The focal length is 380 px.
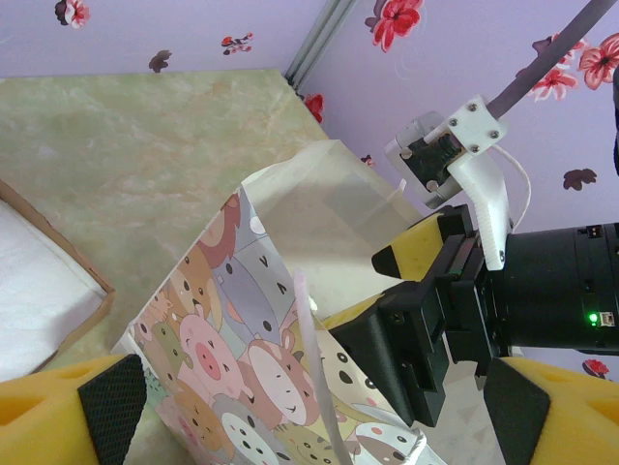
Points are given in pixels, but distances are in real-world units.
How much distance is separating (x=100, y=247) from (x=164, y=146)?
0.180 meters

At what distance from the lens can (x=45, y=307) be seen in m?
0.336

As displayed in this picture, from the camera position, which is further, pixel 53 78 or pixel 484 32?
pixel 484 32

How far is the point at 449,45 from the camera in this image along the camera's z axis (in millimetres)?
615

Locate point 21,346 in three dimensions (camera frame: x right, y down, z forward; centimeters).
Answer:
(-24.1, 9.5, 31.5)

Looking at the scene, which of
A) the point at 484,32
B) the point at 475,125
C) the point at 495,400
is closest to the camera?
the point at 495,400

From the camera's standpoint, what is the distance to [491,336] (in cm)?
16.7

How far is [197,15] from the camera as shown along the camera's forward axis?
0.550m

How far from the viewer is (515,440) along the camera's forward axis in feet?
0.254

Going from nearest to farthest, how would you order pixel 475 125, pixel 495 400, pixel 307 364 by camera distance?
pixel 495 400
pixel 475 125
pixel 307 364

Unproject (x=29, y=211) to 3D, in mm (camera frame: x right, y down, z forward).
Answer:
(-261, -19, 351)

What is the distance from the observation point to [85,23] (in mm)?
463

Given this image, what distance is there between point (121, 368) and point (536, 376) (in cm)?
9.2

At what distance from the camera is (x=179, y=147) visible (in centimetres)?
54.1

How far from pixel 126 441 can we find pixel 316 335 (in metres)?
0.083

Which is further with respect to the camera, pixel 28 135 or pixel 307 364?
pixel 28 135

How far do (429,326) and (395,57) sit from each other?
638mm

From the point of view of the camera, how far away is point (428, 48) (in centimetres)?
63.8

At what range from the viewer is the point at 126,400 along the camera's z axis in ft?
0.308

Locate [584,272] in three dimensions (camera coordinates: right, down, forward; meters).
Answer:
(0.115, 0.017, 0.157)

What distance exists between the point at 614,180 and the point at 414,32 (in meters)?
0.385

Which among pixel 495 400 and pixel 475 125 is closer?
pixel 495 400

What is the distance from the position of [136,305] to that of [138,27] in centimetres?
37.5
